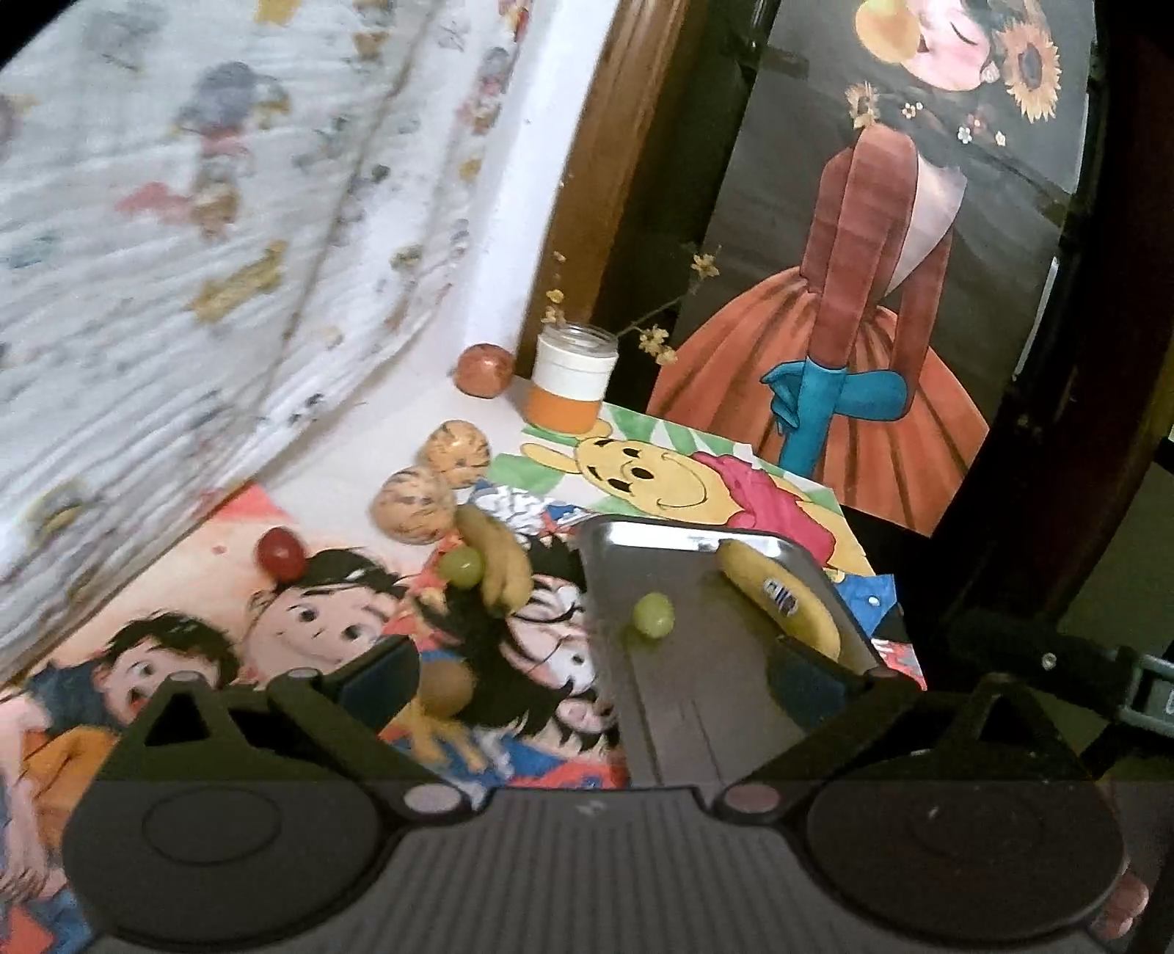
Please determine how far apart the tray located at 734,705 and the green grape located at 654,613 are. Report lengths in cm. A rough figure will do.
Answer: 8cm
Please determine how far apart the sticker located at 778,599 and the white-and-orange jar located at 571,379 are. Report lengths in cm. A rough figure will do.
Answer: 30cm
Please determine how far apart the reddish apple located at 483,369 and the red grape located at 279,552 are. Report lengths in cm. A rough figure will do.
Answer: 36cm
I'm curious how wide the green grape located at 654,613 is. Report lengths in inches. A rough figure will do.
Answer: 1in
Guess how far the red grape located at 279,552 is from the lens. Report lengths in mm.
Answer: 271mm
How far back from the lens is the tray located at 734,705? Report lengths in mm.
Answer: 298mm
